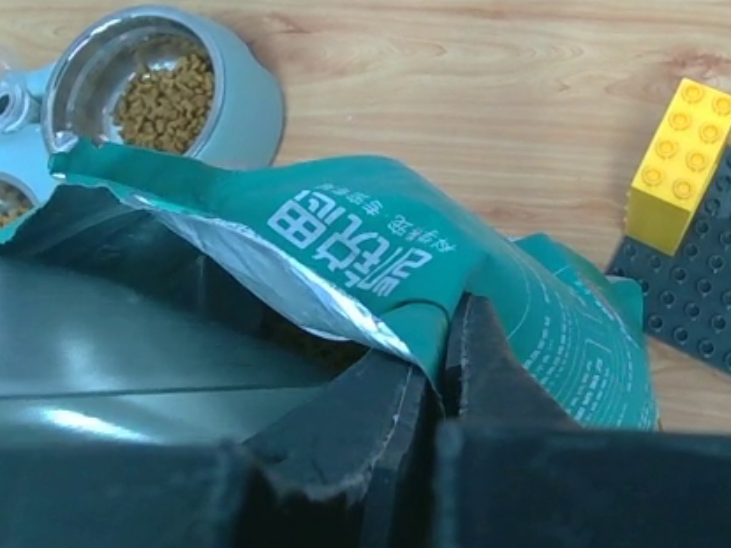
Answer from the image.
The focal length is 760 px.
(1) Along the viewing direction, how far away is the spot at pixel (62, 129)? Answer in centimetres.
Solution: It's 54.0 cm away.
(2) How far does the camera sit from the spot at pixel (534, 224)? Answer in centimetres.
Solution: Somewhere near 47.7 cm.
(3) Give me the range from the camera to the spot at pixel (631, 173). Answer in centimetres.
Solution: Estimated at 46.3 cm.
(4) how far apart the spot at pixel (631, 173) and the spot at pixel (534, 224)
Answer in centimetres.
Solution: approx 7.0 cm
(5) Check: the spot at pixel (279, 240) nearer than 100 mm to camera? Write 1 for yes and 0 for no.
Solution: 0
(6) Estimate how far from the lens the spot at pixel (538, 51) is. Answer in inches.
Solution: I'd estimate 19.5 in.
